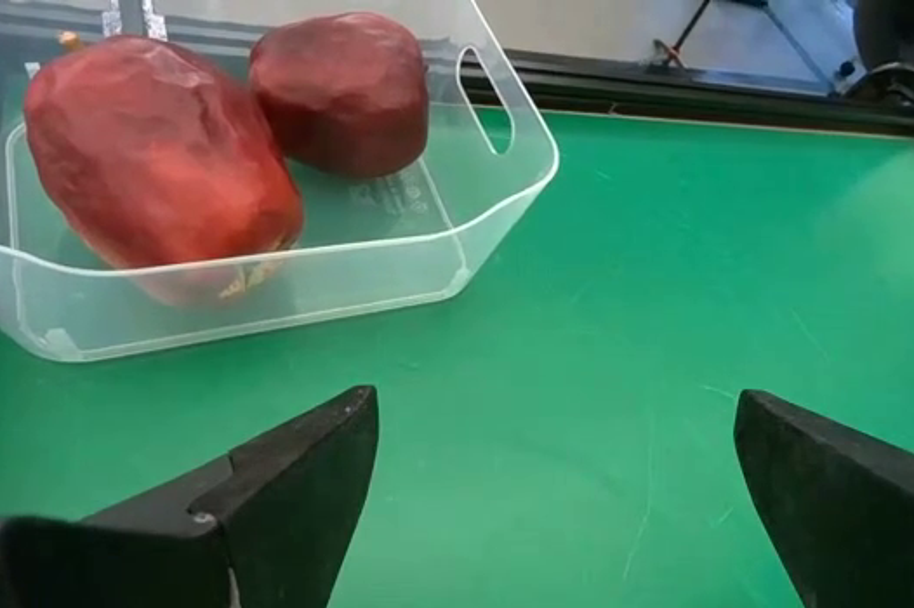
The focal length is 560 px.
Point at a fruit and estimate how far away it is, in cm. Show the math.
Location: (164, 179)
Edges: (122, 36), (193, 261)
Span in pixels = √((193 - 122)² + (261 - 36)²) = 236 px
True span ≈ 7.9 cm
Distance from the camera = focal length · true span / span in pixels = 560 · 7.9 / 236 = 18.7 cm
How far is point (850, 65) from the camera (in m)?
3.12
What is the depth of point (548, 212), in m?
0.33
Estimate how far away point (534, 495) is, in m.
0.24
